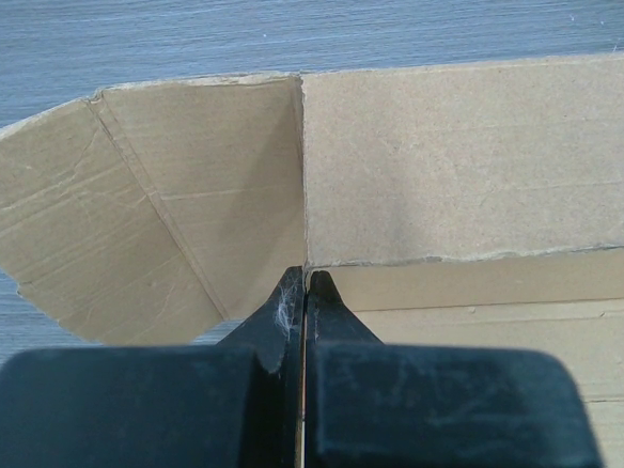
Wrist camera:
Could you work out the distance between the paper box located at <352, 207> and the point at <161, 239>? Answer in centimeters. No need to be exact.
about 10 cm
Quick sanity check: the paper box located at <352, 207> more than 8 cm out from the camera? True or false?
true
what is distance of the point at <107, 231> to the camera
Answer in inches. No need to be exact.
about 6 in
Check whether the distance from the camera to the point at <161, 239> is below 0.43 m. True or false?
true
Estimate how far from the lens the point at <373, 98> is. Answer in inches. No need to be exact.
about 5 in
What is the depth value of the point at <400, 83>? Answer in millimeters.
about 124 mm
